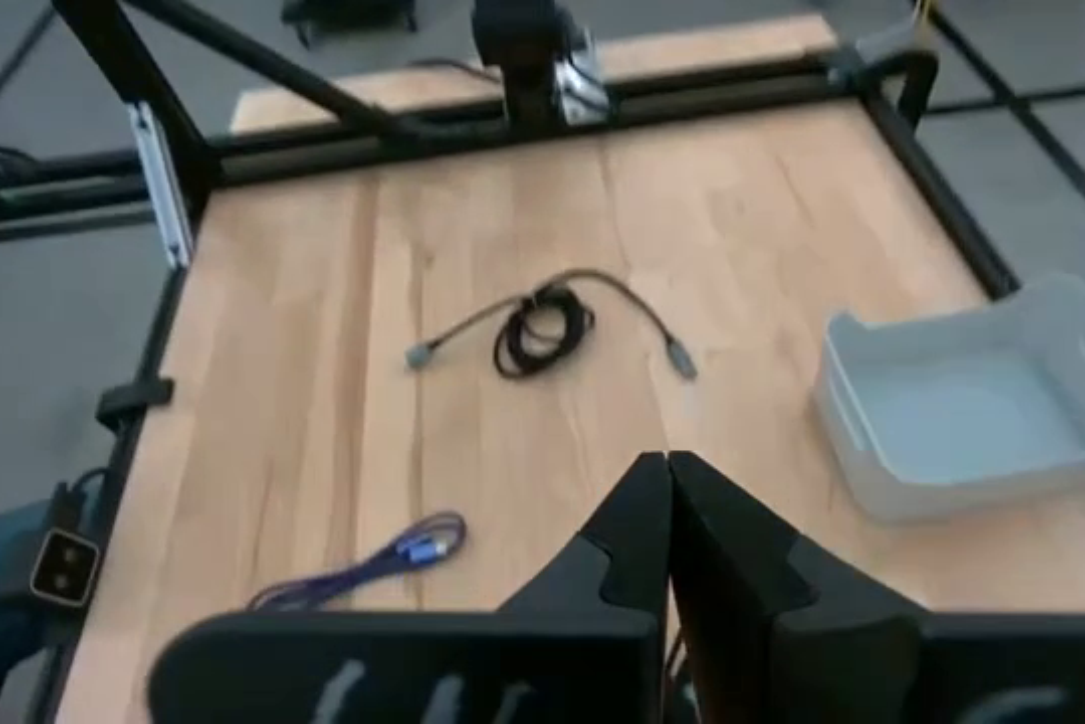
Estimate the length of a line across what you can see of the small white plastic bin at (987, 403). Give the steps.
Real span: about 13.7 cm
Opposite edges: (983, 309), (1017, 497)
Span in the image = sqrt((1017 - 983)^2 + (497 - 309)^2) = 191 px
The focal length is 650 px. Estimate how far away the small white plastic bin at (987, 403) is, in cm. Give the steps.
Depth = focal length * real span / span in the image = 650 * 13.7 / 191 = 46.6 cm
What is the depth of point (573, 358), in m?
0.534
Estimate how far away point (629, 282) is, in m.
0.577
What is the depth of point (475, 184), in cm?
66.4
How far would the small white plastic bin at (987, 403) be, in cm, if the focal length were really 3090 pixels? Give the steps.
Depth = focal length * real span / span in the image = 3090 * 13.7 / 191 = 221.6 cm
